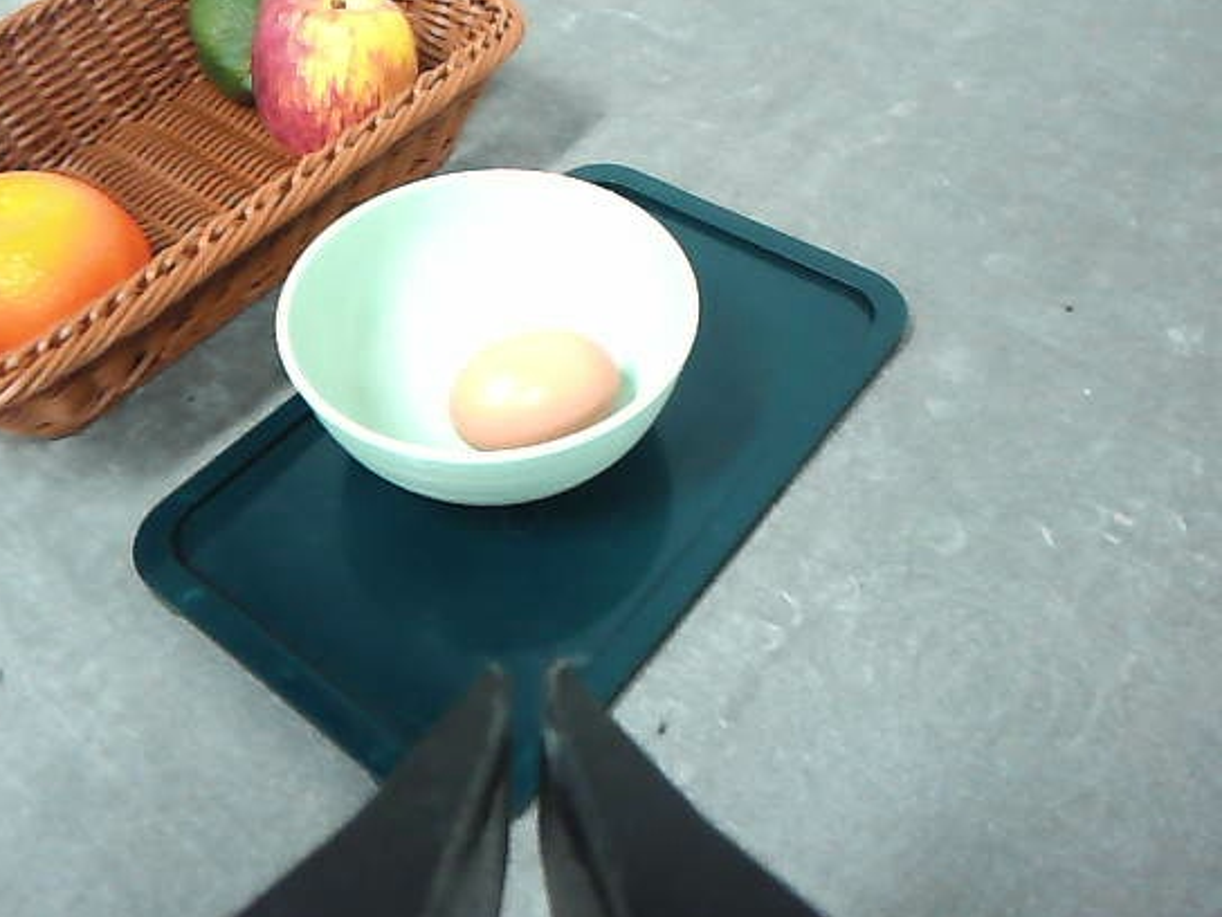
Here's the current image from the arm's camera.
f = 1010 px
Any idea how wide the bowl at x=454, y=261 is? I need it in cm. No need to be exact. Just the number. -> 13
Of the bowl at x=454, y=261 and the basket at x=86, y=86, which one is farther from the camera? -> basket
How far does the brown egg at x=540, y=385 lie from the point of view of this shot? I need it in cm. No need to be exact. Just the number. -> 32
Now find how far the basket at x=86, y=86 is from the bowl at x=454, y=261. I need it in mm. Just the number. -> 214
